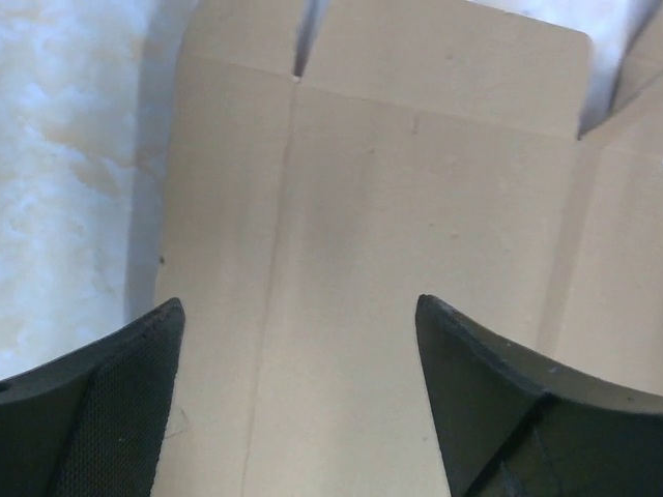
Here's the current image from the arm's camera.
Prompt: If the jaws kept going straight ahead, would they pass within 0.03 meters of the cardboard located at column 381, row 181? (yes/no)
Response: No

